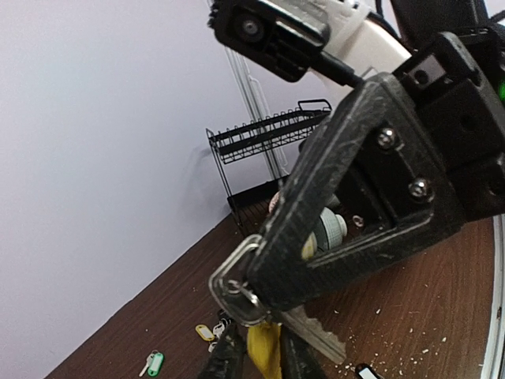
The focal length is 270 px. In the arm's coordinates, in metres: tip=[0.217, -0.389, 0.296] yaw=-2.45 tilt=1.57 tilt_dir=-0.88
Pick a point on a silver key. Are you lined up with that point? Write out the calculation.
Silver key: at (309, 329)
Where the gripper would land if lowered vertically: (262, 333)
Offset right in the image ~ 0.019 m
Offset up in the image ~ -0.012 m
Image right, in the arm's axes = (cos(yaw), sin(yaw)) = (cos(-2.45), sin(-2.45)) = (-0.770, -0.638)
Image up, in the arm's axes = (-sin(yaw), cos(yaw)) = (0.638, -0.770)
Move = offset right * image right + offset up * image up = 0.019 * (-0.770, -0.638) + (-0.012) * (0.638, -0.770) = (-0.022, -0.003) m
Goal = tip + move = (0.217, -0.389) + (-0.022, -0.003) = (0.195, -0.392) m
Distance to move = sqrt((-0.022)**2 + (-0.003)**2) = 0.022 m
Lined up (within 0.02 m)? 0.022 >= 0.02, so no
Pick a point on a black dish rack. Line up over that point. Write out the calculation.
Black dish rack: at (253, 138)
Where the gripper would land if lowered vertically: (262, 333)
Offset right in the image ~ -0.026 m
Offset up in the image ~ 0.441 m
Image right, in the arm's axes = (cos(yaw), sin(yaw)) = (cos(-2.45), sin(-2.45)) = (-0.770, -0.638)
Image up, in the arm's axes = (-sin(yaw), cos(yaw)) = (0.638, -0.770)
Move = offset right * image right + offset up * image up = -0.026 * (-0.770, -0.638) + 0.441 * (0.638, -0.770) = (0.301, -0.323) m
Goal = tip + move = (0.217, -0.389) + (0.301, -0.323) = (0.518, -0.712) m
Distance to move = sqrt(0.301**2 + (-0.323)**2) = 0.442 m
Lined up already (within 0.02 m)? 0.442 >= 0.02, so no
